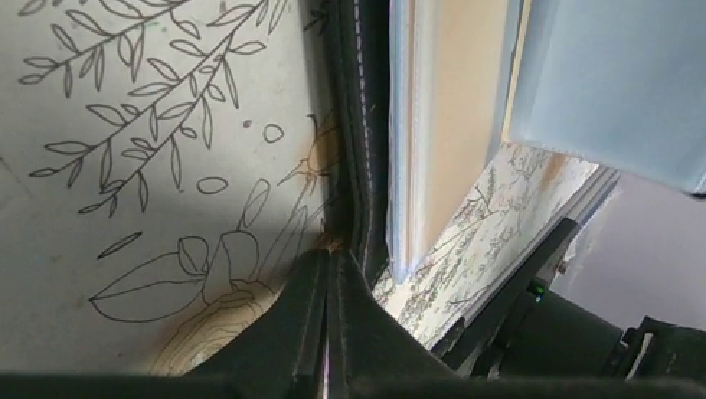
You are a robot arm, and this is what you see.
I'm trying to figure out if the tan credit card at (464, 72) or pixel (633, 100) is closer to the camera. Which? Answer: tan credit card at (464, 72)
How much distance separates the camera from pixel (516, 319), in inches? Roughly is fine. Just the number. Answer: 15
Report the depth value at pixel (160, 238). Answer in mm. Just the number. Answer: 101
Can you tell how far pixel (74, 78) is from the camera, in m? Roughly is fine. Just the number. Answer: 0.07
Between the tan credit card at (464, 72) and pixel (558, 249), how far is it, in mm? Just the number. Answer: 307
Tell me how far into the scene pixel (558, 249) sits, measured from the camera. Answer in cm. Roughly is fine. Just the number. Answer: 42
